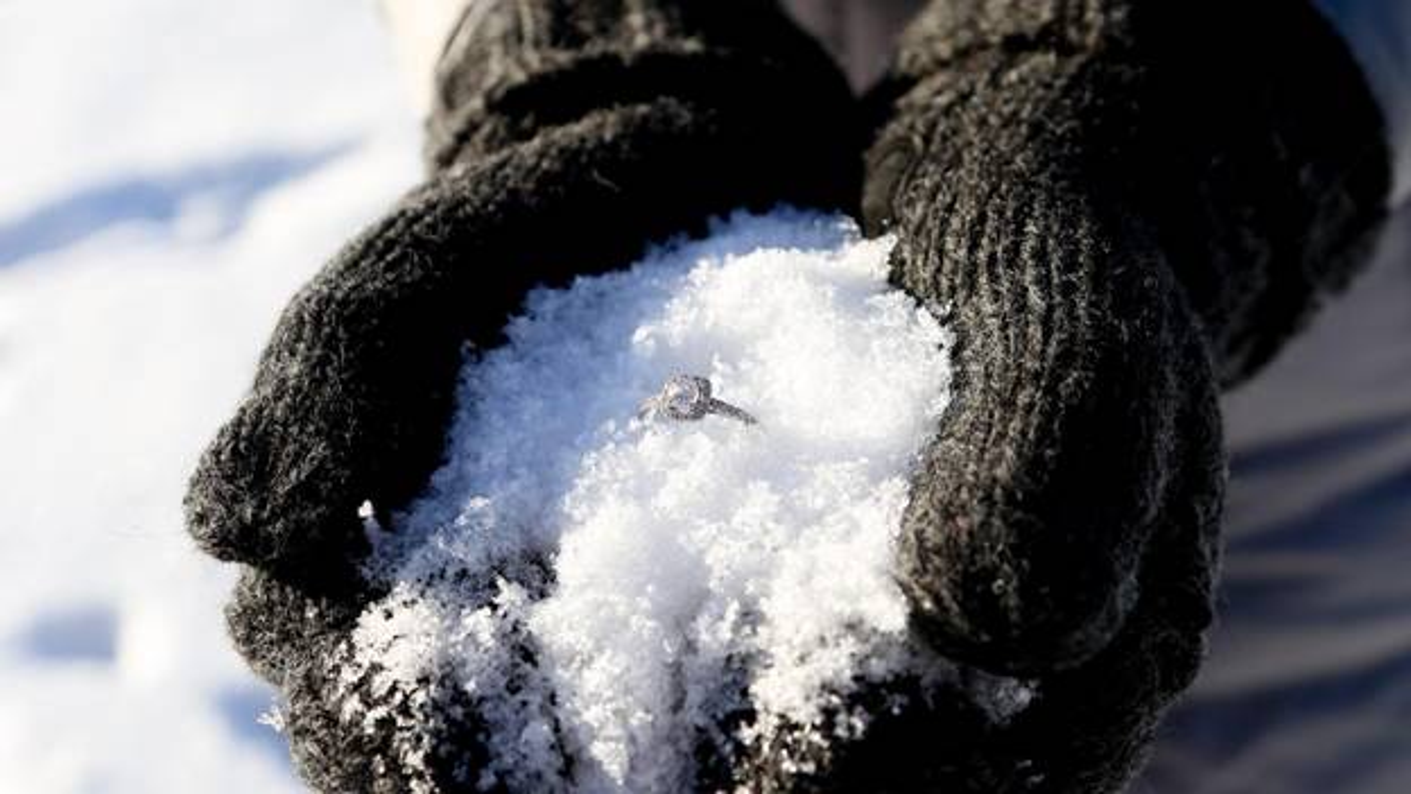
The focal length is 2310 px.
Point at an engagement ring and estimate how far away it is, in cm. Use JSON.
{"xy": [690, 401], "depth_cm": 36.4}
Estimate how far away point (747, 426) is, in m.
0.360
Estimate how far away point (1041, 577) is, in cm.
31.9
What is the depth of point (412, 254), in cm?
38.0
